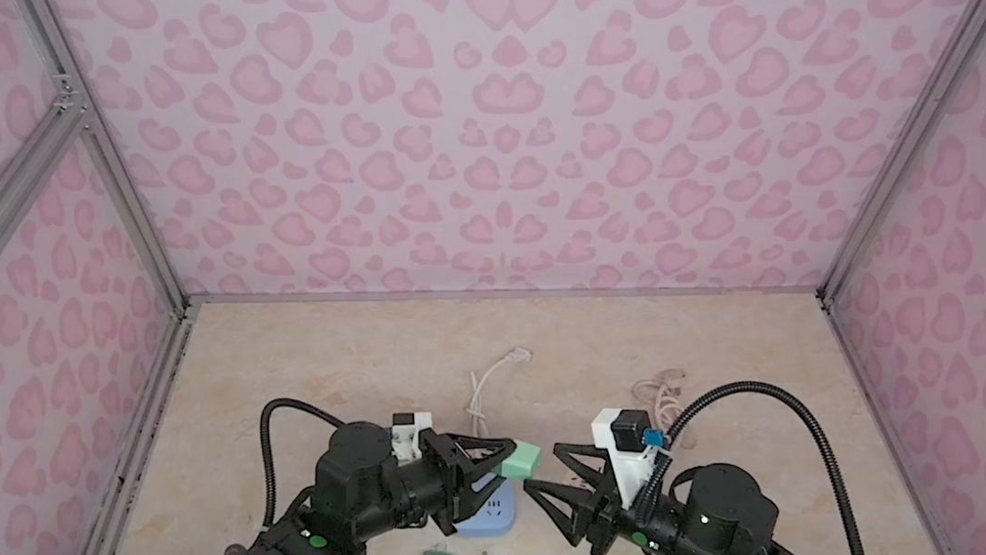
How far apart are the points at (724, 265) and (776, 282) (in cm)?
11.5
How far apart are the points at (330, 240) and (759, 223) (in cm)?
72.6
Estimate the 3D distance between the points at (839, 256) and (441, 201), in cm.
70.6
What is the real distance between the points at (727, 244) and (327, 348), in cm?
71.3
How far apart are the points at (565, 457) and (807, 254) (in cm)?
73.8
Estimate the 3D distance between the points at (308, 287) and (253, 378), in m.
0.21
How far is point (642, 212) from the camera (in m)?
1.14
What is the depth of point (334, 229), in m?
1.16
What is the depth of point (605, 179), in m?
1.09
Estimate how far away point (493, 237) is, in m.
1.18
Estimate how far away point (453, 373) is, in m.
1.13
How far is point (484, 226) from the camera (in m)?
1.16
